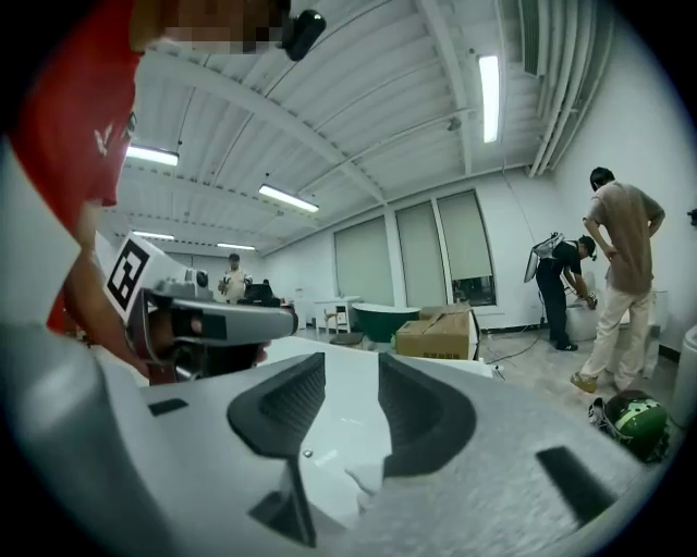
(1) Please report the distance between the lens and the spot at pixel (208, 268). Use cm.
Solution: The z-distance from the camera to the spot at pixel (208, 268) is 495.5 centimeters.
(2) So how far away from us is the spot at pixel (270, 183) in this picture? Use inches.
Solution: Along the camera's viewing axis, the spot at pixel (270, 183) is 100.8 inches out.
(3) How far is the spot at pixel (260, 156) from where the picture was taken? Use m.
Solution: From the lens, the spot at pixel (260, 156) is about 1.900 meters away.
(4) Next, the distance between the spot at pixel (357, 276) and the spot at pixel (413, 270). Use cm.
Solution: The segment joining the spot at pixel (357, 276) and the spot at pixel (413, 270) has a length of 130.3 centimeters.
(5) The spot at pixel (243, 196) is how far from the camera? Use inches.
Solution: The camera is separated from the spot at pixel (243, 196) by 107.0 inches.
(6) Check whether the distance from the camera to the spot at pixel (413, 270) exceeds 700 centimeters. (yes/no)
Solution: no
